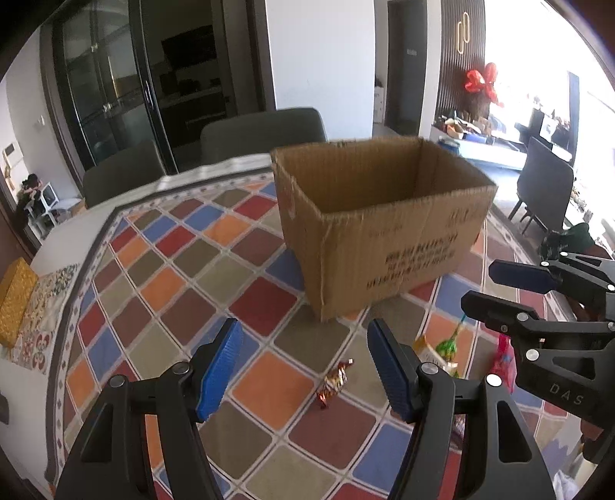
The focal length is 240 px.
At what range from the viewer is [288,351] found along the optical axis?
250mm

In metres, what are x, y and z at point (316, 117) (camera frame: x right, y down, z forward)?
(0.035, -0.427, 0.607)

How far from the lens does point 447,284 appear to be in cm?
29.1

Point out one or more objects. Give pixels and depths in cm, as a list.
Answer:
- open cardboard box (384, 230): 17.9 cm
- gold-and-red wrapped candy (334, 379): 21.1 cm

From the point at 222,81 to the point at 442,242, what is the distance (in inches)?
62.87

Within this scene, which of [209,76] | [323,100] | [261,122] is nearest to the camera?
[261,122]

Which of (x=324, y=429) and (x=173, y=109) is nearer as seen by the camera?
(x=324, y=429)

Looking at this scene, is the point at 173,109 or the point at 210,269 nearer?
the point at 210,269

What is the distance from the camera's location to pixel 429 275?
27.3cm

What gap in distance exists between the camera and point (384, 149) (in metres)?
0.282

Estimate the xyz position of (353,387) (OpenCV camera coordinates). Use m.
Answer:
(0.051, 0.131, 0.217)

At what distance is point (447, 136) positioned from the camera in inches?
69.07

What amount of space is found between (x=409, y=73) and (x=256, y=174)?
315.2 centimetres

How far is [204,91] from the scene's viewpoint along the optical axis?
2247mm

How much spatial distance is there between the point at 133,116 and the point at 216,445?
334.7cm

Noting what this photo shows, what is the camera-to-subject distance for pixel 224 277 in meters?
0.324

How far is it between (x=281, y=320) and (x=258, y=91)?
52.78 inches

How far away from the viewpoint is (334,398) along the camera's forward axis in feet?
0.692
